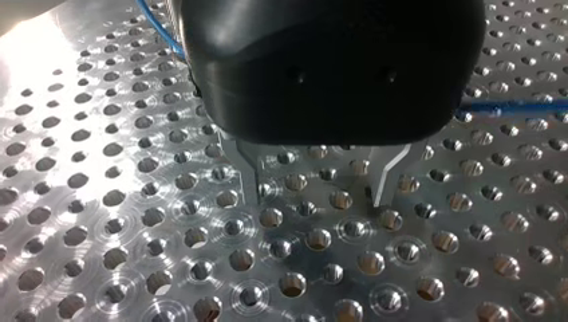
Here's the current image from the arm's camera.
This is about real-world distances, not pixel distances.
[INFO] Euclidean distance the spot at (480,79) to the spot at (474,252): 0.102 m
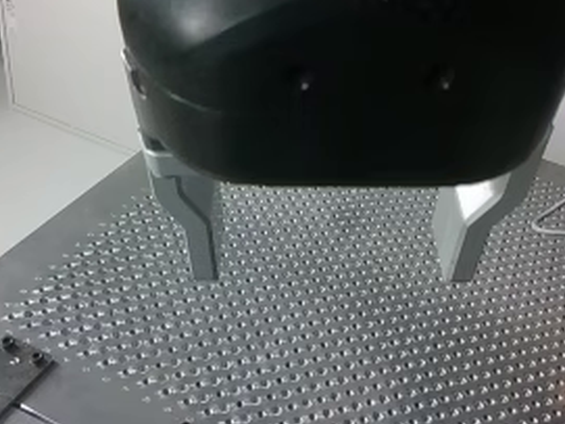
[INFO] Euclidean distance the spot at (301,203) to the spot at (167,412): 0.335 m
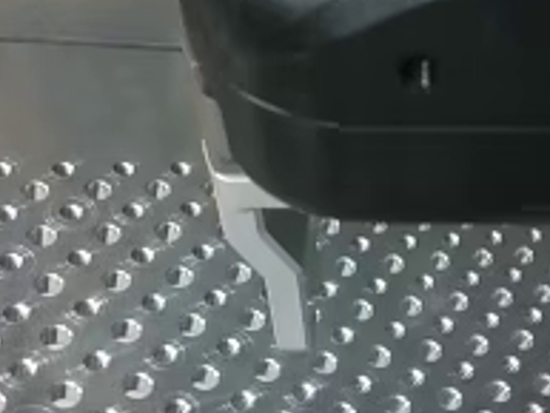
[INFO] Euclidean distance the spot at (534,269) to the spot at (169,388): 0.156 m
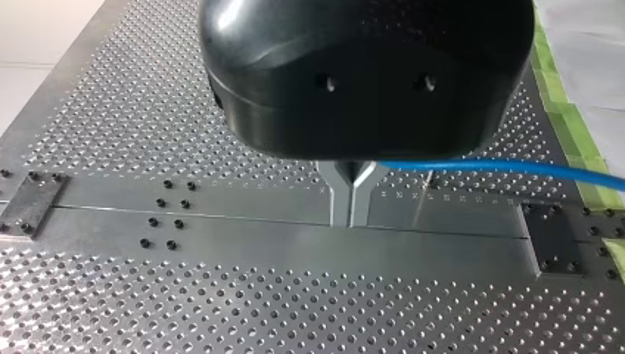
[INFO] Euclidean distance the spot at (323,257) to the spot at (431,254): 0.124 m
